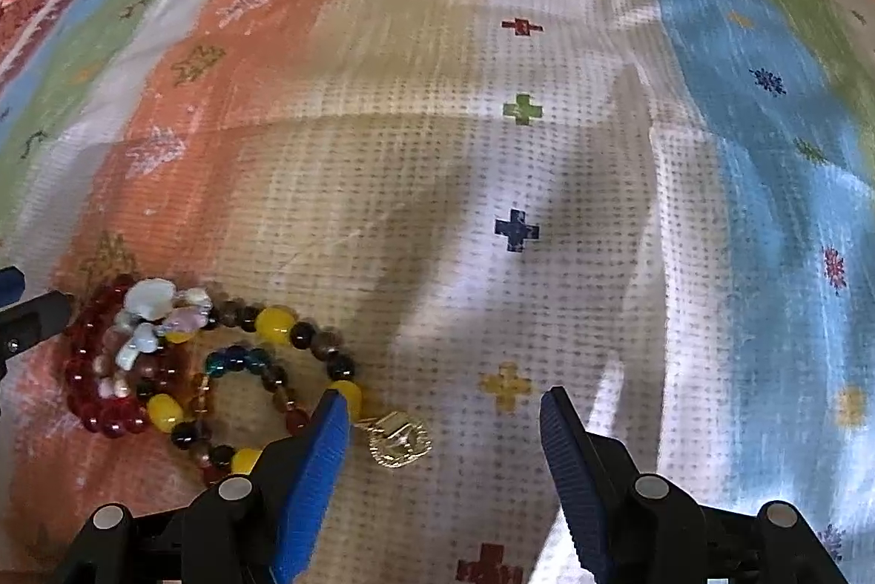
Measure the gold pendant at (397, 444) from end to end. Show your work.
Physical size ≈ 1.8 cm
Edges: (387, 412), (404, 466)
Apparent size = √((404 - 387)² + (466 - 412)²) = 57 px
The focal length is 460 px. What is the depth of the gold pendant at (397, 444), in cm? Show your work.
Depth = focal length · physical size / apparent size = 460 · 1.8 / 57 = 14.5 cm
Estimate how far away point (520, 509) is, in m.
0.123
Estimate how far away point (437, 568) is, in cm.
11.8
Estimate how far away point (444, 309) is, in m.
0.150
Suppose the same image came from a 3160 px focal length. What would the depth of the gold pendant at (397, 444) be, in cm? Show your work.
Depth = focal length · physical size / apparent size = 3160 · 1.8 / 57 = 99.8 cm
